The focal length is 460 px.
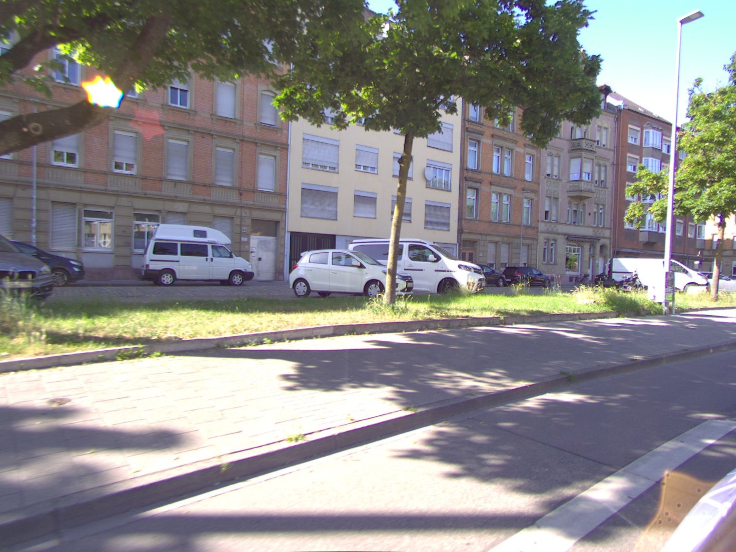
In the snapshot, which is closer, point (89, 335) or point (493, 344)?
point (89, 335)

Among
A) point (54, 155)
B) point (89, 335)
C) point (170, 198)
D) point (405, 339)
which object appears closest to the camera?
point (89, 335)

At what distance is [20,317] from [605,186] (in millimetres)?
46371

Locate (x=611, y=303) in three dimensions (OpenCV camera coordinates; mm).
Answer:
(6640, 737, 12807)

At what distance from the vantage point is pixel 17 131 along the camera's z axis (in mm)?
5990

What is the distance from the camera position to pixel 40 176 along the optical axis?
1874 cm

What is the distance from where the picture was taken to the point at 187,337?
6.10m

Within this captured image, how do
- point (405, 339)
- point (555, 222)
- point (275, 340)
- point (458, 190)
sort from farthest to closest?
point (555, 222)
point (458, 190)
point (405, 339)
point (275, 340)

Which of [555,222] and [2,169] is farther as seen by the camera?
[555,222]

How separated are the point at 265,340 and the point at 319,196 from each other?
2063 centimetres

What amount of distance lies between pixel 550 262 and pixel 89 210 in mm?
34262

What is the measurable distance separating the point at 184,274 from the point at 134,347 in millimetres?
14002

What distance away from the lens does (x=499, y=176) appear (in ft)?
117

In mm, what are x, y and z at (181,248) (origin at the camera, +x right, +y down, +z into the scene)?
(-7794, -1087, 18706)

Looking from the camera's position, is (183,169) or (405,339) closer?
(405,339)

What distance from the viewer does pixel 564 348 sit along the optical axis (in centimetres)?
789

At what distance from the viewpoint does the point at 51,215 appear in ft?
63.1

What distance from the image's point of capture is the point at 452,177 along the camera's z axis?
32799 mm

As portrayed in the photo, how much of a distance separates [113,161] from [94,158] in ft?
17.3

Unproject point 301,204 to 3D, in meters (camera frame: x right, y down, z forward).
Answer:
(-3.85, -3.92, 25.90)

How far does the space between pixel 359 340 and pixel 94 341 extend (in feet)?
12.2

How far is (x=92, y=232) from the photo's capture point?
20.2 meters

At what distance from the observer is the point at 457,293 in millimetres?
13791
